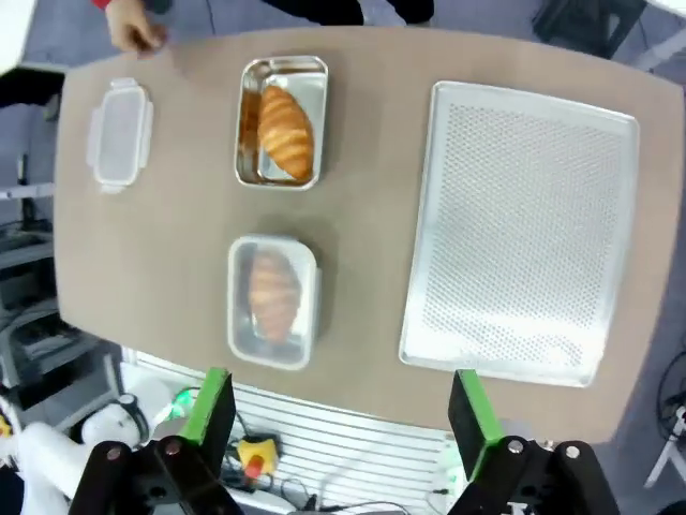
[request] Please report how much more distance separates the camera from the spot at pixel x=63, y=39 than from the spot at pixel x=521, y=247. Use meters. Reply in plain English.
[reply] Roughly 1.096 meters farther from the camera.
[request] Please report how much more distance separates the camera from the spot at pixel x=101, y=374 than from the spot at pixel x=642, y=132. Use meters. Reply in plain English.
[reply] Roughly 1.466 meters farther from the camera.
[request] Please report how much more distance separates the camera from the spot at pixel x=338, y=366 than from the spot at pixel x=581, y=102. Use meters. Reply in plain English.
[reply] Roughly 0.163 meters farther from the camera.
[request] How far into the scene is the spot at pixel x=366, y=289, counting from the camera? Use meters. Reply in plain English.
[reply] Looks like 0.566 meters.
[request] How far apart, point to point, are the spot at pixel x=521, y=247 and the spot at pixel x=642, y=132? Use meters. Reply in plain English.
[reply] Roughly 0.262 meters in a straight line.
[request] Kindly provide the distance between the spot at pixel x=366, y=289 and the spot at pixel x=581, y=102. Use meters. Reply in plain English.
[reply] About 0.417 meters.
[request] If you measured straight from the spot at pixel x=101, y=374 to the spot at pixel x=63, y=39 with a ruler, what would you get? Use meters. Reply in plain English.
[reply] Best guess: 2.029 meters.
